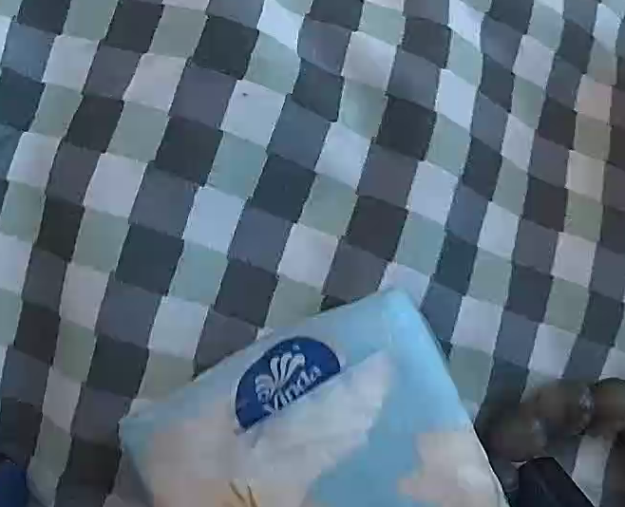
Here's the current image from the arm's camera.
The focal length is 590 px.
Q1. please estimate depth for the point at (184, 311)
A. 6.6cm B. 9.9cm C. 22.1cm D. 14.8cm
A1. B

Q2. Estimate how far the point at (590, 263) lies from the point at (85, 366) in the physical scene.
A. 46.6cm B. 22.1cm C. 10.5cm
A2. C

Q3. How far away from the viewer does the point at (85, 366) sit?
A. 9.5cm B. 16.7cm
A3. A

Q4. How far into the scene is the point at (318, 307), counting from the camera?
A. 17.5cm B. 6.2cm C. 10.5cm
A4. C

